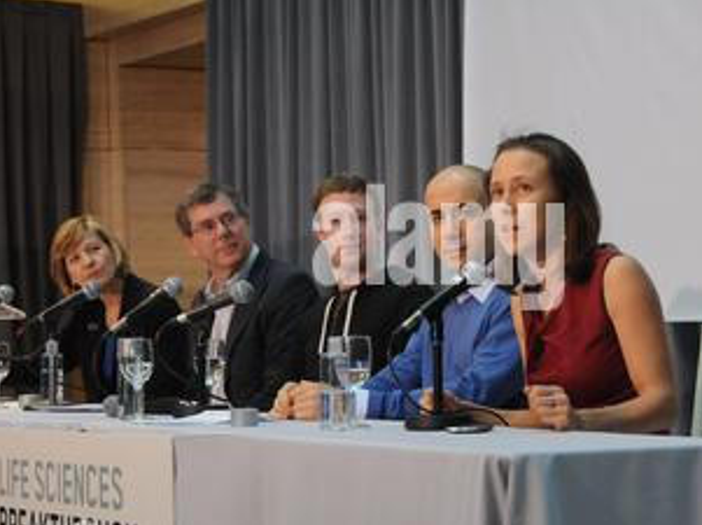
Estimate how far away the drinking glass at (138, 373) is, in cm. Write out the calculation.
Edges: (135, 337), (138, 419)
Real span across the line of sight ≈ 15.9 cm
Apparent span = sqrt((138 - 135)^2 + (419 - 337)^2) = 82 px
Focal length ≈ 1680 px
Distance = focal length * real span / apparent span = 1680 * 15.9 / 82 = 325.8 cm
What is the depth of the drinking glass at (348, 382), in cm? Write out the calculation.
Edges: (348, 335), (348, 424)
Real span across the line of sight ≈ 15.3 cm
Apparent span = 424 - 335 = 89 px
Distance = focal length * real span / apparent span = 1680 * 15.3 / 89 = 288.8 cm
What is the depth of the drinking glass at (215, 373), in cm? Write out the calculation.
Edges: (214, 338), (215, 400)
Real span across the line of sight ≈ 13.5 cm
Apparent span = sqrt((215 - 214)^2 + (400 - 338)^2) = 62 px
Distance = focal length * real span / apparent span = 1680 * 13.5 / 62 = 365.8 cm
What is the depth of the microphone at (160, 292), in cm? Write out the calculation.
Edges: (116, 334), (182, 279)
Real span across the line of sight ≈ 17.8 cm
Apparent span = sqrt((182 - 116)^2 + (334 - 279)^2) = 86 px
Distance = focal length * real span / apparent span = 1680 * 17.8 / 86 = 347.7 cm
